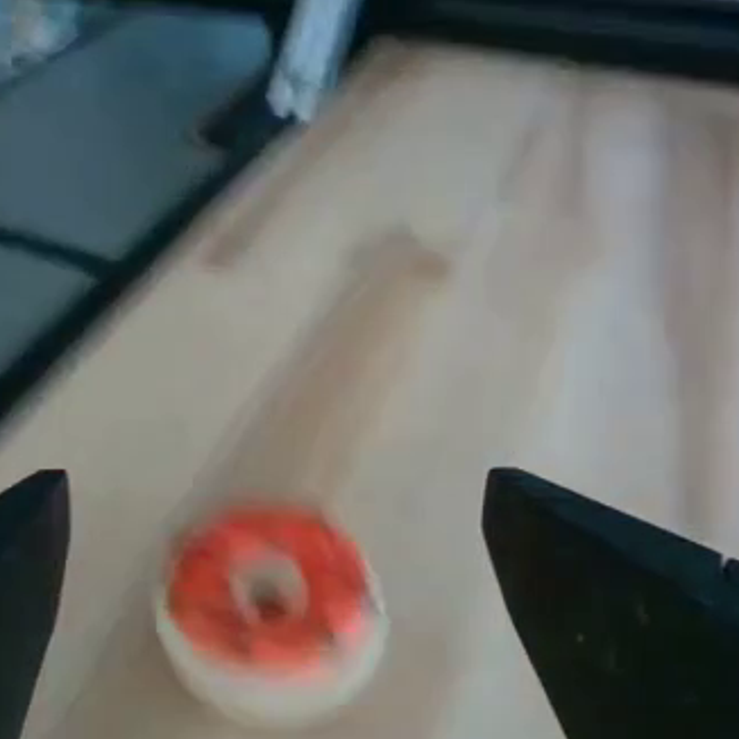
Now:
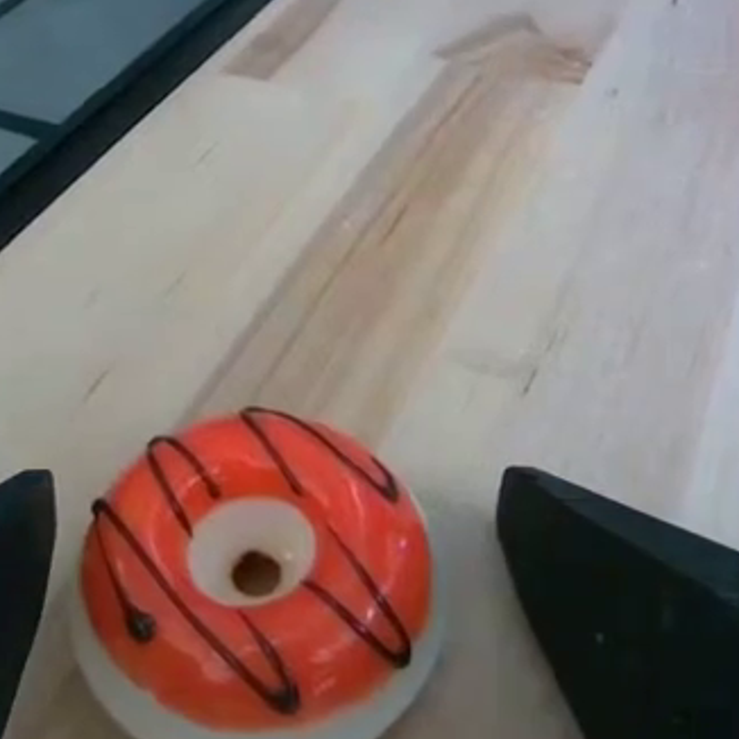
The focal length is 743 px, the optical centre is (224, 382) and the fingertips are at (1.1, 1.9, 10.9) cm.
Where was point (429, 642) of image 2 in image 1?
[368, 653]
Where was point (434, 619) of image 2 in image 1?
[370, 639]
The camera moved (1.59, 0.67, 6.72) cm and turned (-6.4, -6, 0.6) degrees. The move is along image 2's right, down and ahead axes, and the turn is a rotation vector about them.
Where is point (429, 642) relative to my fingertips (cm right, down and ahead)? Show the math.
In image 1: (368, 653)
Lens distortion: small
With the camera's turn undone = (368, 653) rotated by (6.4, 6, -0.6) degrees = (447, 566)
Disparity in y = 566 - 642 = -76 px
Pixels from centre = 566 - 382 = 184 px
Depth = (focal length · move down - pixels from centre · move ahead) / disparity = (743 · 0.67 - 184 · 6.72) / (-76) = (497.81 - 1236.48) / (-76) = -738.67 / (-76) = 9.7 cm
Right of the camera = (x - centre x) · depth / focal length = (429 - 224) · 9.7 / 743 = 2.7 cm
Down from the camera = (y - centre y) · depth / focal length = (642 - 382) · 9.7 / 743 = 3.4 cm
From the fingertips = (right, down, depth) - fingertips = (2.7, 3.4, 9.7) - (1.1, 1.9, 10.9) = (1.6, 1.5, -1.2) cm
If I closed now, would that point be between the fingertips? maybe
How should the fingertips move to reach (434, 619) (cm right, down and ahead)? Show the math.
In image 1: (370, 639)
Lens distortion: small
With the camera's turn undone = (370, 639) rotated by (6.4, 6, -0.6) degrees = (449, 553)
Disparity in y = 553 - 619 = -66 px
Pixels from centre = 553 - 382 = 171 px
Depth = (focal length · move down - pixels from centre · move ahead) / disparity = (743 · 0.67 - 171 · 6.72) / (-66) = (497.81 - 1149.12) / (-66) = -651.31 / (-66) = 9.9 cm
Right of the camera = (x - centre x) · depth / focal length = (434 - 224) · 9.9 / 743 = 2.8 cm
Down from the camera = (y - centre y) · depth / focal length = (619 - 382) · 9.9 / 743 = 3.2 cm
From the fingertips = (right, down, depth) - fingertips = (2.8, 3.2, 9.9) - (1.1, 1.9, 10.9) = (1.7, 1.3, -1.0) cm
If I closed now, would that point be between the fingertips? yes
